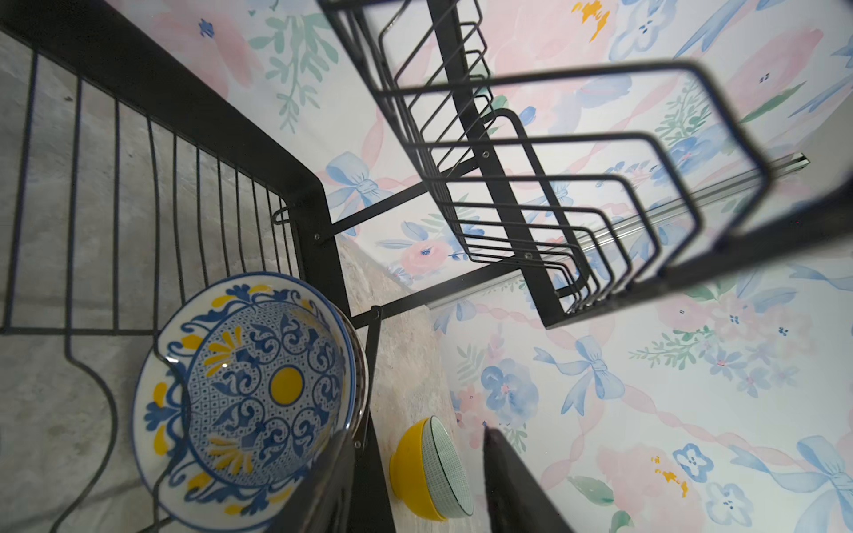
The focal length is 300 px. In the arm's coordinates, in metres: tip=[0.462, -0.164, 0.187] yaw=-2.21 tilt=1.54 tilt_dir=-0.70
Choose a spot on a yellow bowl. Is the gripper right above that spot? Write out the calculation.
Yellow bowl: pixel (405, 467)
Going straight down, the gripper lands: below the image
Offset right in the image: about 0.238 m
Offset up in the image: about 0.137 m
Image right, in the arm's axes = (cos(yaw), sin(yaw)) = (cos(-2.21), sin(-2.21)) = (-0.597, -0.803)
Image up, in the arm's axes = (-sin(yaw), cos(yaw)) = (0.803, -0.597)
Move = offset right * image right + offset up * image up = 0.238 * (-0.597, -0.803) + 0.137 * (0.803, -0.597) = (-0.032, -0.273) m
Target = tip + move = (0.462, -0.164) + (-0.032, -0.273) = (0.430, -0.437) m
Length of the move = sqrt((-0.032)^2 + (-0.273)^2) = 0.275 m
Lined up (within 0.02 m)? 0.275 >= 0.02, so no
